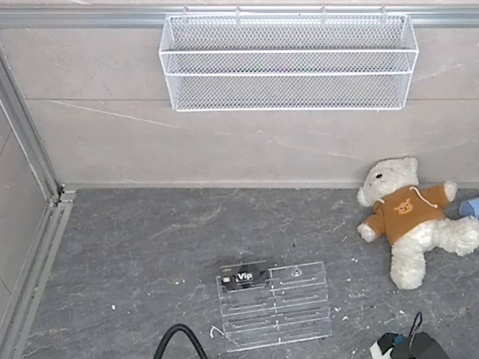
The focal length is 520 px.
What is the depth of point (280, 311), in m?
0.972
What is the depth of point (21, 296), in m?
1.096
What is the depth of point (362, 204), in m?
1.186
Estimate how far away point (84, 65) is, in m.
1.026
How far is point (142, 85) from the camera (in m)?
1.052
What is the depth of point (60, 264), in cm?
109.6
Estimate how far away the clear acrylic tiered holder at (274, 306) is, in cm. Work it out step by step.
Opposite edges: (219, 310), (328, 301)
Physical size ≈ 20.5 cm
Size in pixels = √((328 − 219)² + (310 − 301)²) = 109 px
Distance = focal length × physical size / size in pixels = 520 × 20.5 / 109 = 97.8 cm
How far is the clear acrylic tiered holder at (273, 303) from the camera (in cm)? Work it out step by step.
Opposite edges: (270, 263), (276, 343)
Physical size ≈ 15.1 cm
Size in pixels = √((276 − 270)² + (343 − 263)²) = 80 px
Distance = focal length × physical size / size in pixels = 520 × 15.1 / 80 = 98.2 cm
